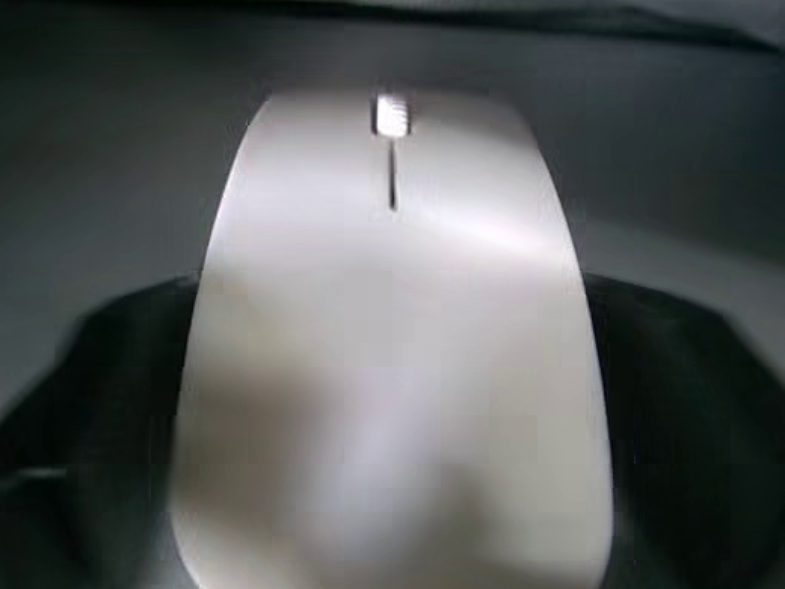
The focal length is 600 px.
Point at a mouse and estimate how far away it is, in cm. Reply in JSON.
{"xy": [393, 438], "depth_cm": 6.5}
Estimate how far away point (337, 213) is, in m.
0.08
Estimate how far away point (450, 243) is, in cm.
8.0
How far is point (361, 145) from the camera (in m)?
0.09
